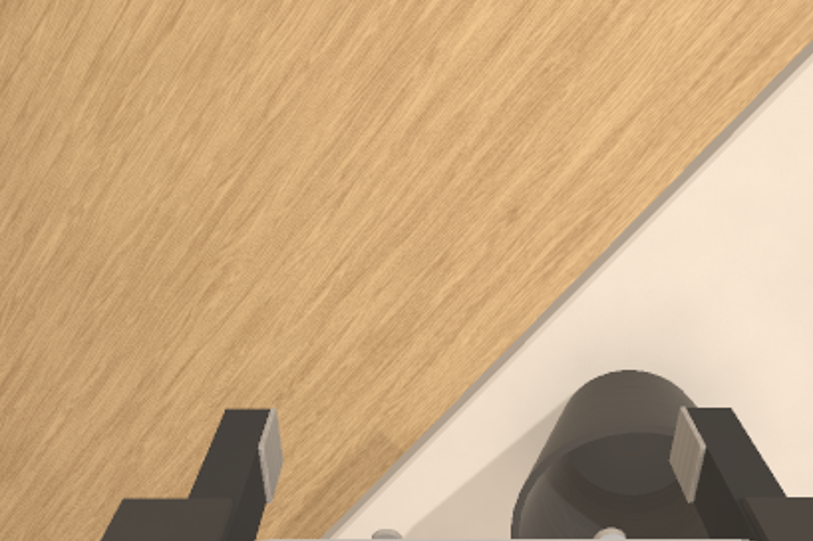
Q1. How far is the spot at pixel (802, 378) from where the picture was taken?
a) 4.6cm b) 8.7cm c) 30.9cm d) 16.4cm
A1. c)

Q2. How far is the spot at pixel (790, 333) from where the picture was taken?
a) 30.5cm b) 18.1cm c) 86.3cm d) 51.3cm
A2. a)

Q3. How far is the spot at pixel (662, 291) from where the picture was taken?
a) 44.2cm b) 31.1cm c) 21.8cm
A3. b)

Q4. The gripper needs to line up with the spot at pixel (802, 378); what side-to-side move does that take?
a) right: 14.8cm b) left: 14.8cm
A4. a)

